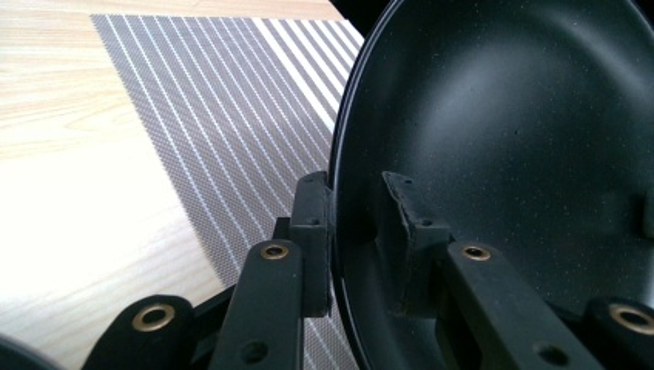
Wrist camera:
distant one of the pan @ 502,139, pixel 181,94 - Pixel 181,94
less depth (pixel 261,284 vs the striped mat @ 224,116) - Pixel 261,284
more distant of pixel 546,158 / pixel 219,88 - Pixel 219,88
